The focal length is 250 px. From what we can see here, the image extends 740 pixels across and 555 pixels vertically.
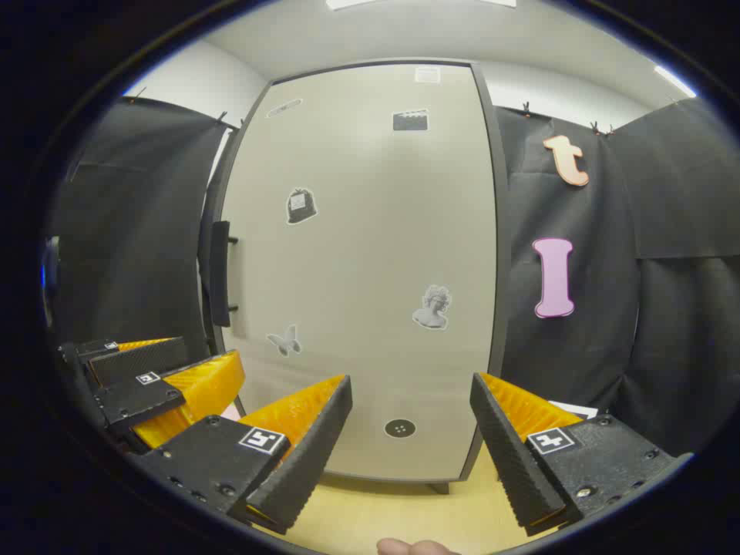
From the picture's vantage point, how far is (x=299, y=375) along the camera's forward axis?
24.2cm

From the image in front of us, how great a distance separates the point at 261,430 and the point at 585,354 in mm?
923

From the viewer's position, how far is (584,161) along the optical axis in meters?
0.558

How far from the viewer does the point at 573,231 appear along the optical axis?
1.928ft

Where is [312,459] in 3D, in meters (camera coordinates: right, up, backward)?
(-0.027, -0.082, -0.071)

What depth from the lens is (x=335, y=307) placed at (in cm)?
23.2

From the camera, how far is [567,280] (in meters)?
0.592

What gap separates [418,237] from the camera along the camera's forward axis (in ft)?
0.705

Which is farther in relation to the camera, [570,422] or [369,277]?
[369,277]

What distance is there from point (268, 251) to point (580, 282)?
84.1 centimetres

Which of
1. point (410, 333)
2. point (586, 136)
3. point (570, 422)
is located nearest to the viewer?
point (570, 422)

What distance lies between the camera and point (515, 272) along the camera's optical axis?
2.153 ft

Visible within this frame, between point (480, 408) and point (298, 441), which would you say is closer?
point (298, 441)

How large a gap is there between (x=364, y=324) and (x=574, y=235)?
0.781 meters

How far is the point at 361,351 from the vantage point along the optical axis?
22.8 centimetres

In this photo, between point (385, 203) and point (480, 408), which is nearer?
point (480, 408)

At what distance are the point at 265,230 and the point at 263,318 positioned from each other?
0.106 metres

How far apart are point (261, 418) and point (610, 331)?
972 mm

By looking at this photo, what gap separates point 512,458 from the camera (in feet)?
0.183

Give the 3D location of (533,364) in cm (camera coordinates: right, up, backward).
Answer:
(51.3, -32.1, -61.5)

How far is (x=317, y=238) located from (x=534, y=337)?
724 mm

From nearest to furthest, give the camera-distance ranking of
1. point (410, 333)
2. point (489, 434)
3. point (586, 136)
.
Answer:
1. point (489, 434)
2. point (410, 333)
3. point (586, 136)

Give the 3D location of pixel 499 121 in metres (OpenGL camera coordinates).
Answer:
(0.470, 0.712, -0.685)
